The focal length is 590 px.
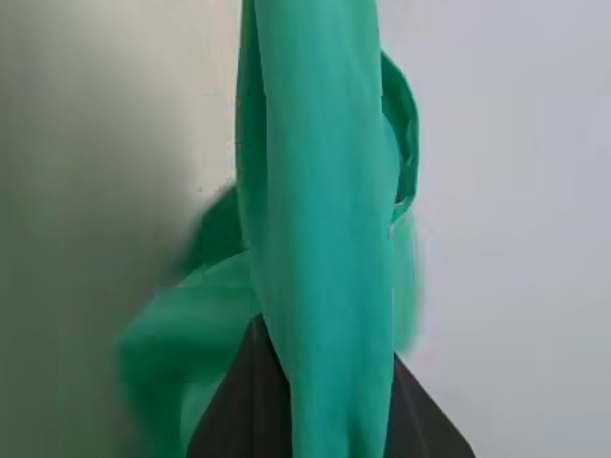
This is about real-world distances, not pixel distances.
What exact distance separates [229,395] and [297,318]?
1.3cm

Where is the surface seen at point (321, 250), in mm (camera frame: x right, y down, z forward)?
(2, 2, 65)

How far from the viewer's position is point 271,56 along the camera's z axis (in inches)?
2.71

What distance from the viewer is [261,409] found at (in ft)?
0.21

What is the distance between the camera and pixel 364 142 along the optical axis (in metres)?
0.07

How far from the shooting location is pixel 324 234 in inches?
2.57

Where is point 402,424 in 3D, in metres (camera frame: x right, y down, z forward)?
(0.011, 0.022, 0.066)

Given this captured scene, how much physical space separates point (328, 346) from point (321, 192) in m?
0.02

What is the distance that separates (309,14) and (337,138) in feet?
0.05

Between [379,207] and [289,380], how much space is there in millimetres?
22

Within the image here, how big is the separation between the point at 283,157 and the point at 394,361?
0.03m

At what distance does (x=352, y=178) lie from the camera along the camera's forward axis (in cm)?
6.8

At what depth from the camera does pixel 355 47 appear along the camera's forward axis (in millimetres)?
72

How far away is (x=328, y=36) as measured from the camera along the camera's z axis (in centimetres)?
7.0

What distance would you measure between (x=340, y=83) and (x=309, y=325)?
0.03m

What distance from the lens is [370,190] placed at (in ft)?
0.23

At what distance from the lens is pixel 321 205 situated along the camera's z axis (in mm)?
66

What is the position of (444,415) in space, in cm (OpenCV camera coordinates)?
(1.6, 2.2, 7.1)
